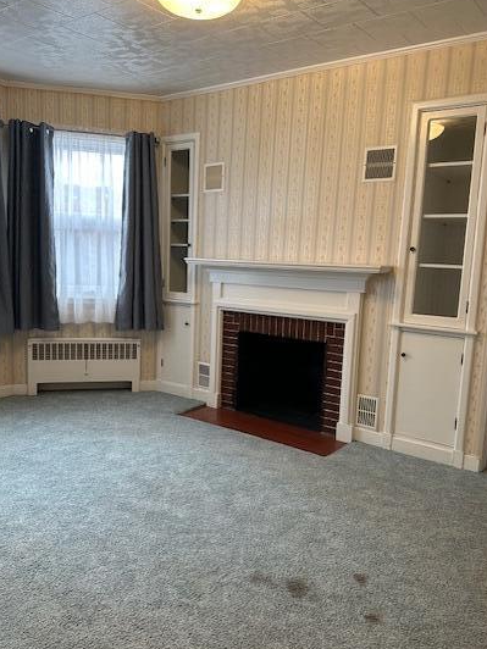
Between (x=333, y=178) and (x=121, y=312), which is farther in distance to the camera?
(x=121, y=312)

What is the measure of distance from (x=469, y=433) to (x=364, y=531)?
1.30m

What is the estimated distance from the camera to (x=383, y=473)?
3.42 m

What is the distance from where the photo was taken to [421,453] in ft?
12.3

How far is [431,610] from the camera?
209cm

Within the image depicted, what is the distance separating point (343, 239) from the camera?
401 centimetres

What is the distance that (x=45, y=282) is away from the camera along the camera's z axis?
15.3ft

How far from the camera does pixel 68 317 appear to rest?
191 inches

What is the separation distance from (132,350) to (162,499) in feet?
7.81

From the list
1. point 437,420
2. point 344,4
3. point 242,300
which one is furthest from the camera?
point 242,300

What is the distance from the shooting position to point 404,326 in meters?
3.73

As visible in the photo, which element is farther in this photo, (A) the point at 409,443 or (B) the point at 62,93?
(B) the point at 62,93

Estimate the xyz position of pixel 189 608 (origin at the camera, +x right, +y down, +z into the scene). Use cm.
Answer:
(-20, 108, 202)

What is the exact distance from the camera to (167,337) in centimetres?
513

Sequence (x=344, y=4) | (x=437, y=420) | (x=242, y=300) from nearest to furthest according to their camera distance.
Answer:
(x=344, y=4) → (x=437, y=420) → (x=242, y=300)

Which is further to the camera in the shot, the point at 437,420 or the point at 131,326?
the point at 131,326

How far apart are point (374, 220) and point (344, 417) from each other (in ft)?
4.78

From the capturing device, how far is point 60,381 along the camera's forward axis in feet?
16.2

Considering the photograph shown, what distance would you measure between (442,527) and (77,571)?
178 cm

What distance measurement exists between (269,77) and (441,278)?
2.05 meters

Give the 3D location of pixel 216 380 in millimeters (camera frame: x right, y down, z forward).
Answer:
(-240, 493, 4765)

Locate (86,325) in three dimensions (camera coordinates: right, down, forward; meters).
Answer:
(-1.47, 0.01, 4.99)

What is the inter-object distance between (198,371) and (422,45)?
307 centimetres
